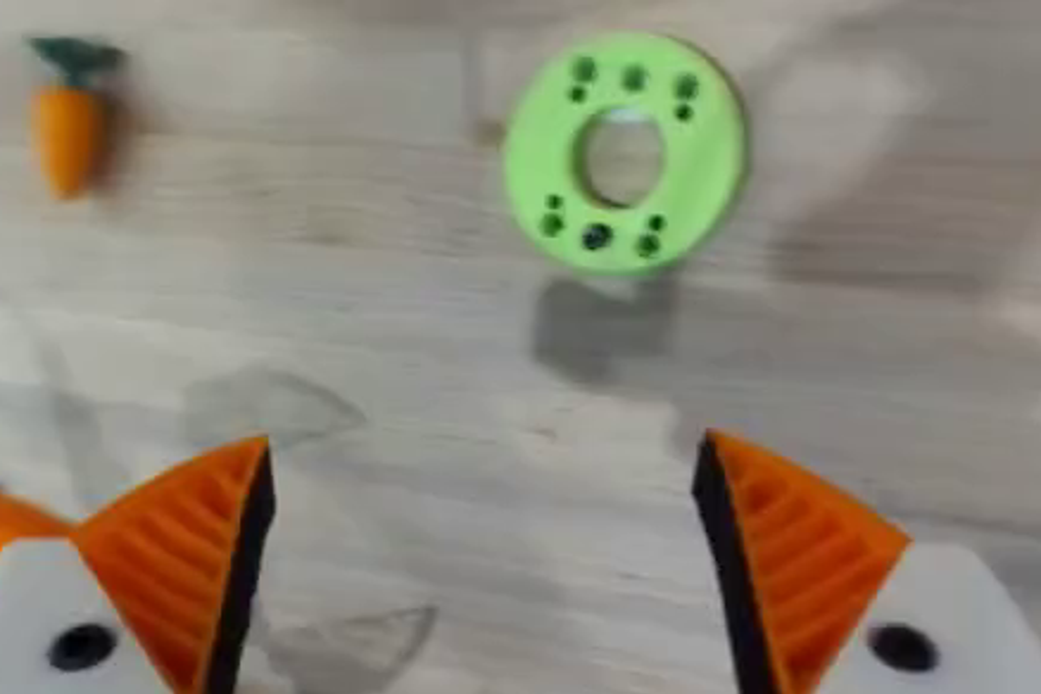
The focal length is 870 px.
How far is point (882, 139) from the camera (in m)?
0.311
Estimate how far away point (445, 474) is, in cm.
41.0
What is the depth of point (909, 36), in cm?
30.0
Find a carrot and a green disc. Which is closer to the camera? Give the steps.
Carrot: at (70, 115), depth ≈ 40.1 cm
Green disc: at (640, 72), depth ≈ 32.0 cm
Compare the depths: 32.0 < 40.1
Closer to the camera: green disc
